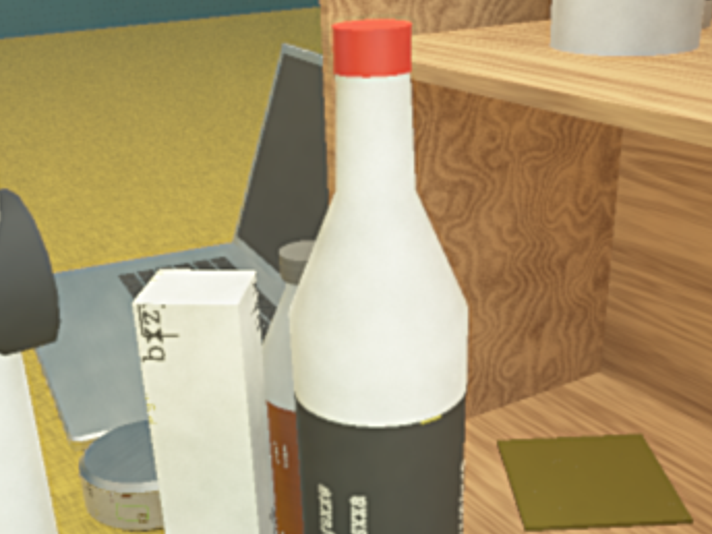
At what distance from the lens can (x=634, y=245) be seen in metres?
0.671

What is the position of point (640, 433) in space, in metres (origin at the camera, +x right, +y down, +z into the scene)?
(0.193, 0.113, 0.631)

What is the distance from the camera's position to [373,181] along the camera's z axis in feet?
1.205

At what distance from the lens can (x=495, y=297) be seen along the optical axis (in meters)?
0.643

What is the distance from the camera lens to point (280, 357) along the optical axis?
1.542 ft

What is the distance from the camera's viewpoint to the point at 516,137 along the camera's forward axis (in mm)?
612

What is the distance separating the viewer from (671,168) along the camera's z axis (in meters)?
0.630

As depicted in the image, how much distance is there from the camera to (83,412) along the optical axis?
26.85 inches

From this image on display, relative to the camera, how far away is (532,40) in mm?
517

